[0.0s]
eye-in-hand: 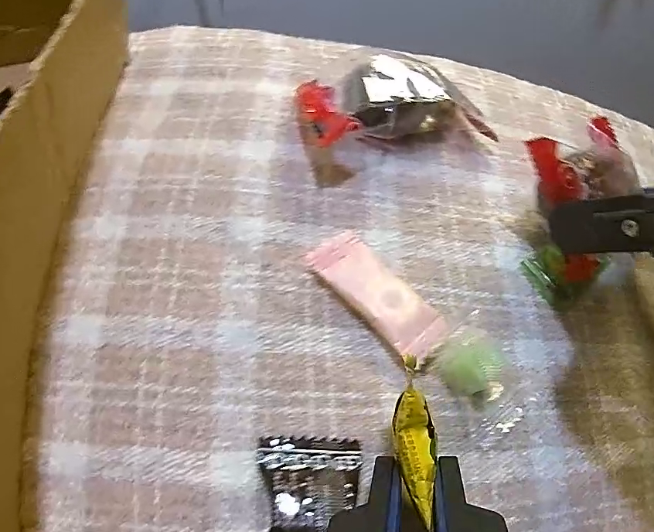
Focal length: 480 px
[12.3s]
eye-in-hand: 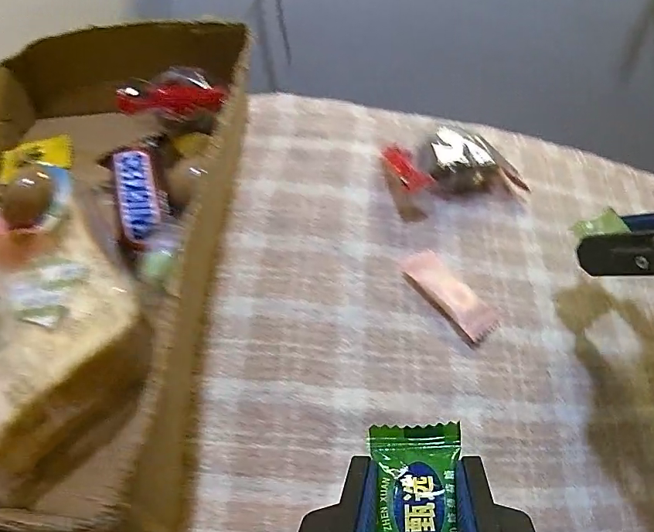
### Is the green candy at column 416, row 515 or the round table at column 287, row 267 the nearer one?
the green candy

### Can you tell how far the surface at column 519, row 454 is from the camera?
16.9cm

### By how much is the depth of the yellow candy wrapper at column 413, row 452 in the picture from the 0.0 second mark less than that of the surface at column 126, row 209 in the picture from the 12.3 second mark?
9.1cm

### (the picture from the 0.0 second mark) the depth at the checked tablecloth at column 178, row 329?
13.6cm

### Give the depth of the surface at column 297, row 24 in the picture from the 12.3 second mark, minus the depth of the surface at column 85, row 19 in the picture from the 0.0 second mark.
50.7cm

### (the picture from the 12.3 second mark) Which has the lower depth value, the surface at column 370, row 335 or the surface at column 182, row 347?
the surface at column 182, row 347

